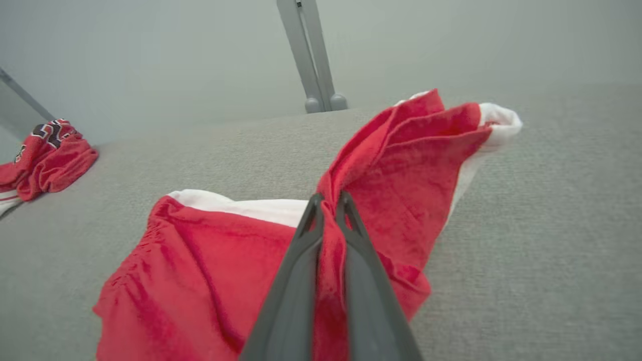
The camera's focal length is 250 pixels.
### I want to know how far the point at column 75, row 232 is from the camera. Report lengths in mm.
276 mm

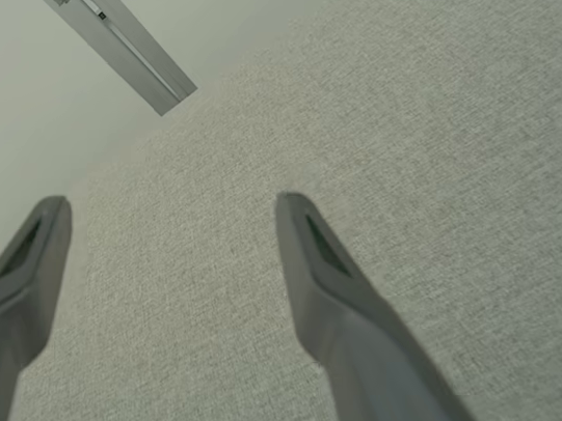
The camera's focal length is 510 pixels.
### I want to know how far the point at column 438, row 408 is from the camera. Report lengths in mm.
71 mm

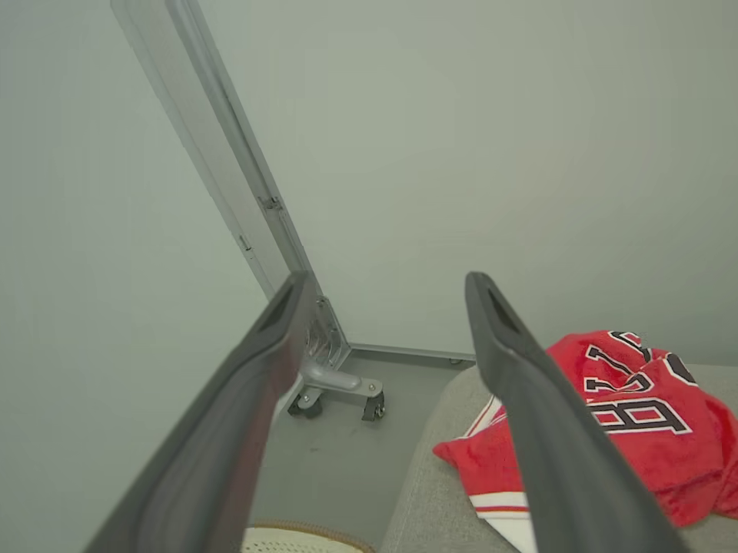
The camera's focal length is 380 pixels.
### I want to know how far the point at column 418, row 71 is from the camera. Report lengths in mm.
549 mm

